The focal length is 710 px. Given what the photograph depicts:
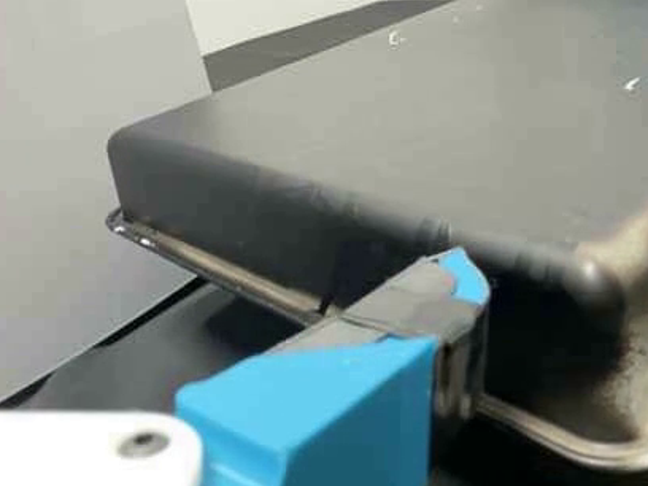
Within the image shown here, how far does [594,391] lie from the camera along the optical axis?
0.164m

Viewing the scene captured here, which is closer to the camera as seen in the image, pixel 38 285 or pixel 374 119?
pixel 374 119

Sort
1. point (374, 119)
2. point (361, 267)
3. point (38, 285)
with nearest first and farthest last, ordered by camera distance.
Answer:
point (361, 267) → point (374, 119) → point (38, 285)

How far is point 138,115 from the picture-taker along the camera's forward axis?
0.395 metres

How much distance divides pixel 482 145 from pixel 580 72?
80mm

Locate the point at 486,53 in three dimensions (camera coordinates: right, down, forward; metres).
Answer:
(0.079, -0.092, 0.337)

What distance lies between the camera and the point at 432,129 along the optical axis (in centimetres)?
25.6

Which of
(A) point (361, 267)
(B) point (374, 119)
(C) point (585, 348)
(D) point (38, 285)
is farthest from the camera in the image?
(D) point (38, 285)

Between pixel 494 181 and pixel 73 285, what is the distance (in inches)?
10.36

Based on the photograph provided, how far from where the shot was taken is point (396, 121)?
274 millimetres

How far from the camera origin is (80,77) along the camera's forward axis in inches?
14.50

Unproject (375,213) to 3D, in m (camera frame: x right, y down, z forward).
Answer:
(0.015, -0.009, 0.209)

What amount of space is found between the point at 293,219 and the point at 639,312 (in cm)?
11.7

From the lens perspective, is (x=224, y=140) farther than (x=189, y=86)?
No

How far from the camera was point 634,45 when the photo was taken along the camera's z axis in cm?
29.7

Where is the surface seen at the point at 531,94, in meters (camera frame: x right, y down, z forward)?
(0.080, -0.058, 0.269)

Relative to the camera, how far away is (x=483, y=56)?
0.332m

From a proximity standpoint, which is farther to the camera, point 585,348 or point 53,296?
point 53,296

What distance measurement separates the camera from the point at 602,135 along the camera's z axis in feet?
0.721

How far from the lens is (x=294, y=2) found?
1.307 m

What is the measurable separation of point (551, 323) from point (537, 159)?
6.6 cm

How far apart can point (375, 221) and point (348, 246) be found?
0.017 m

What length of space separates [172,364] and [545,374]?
0.240 metres
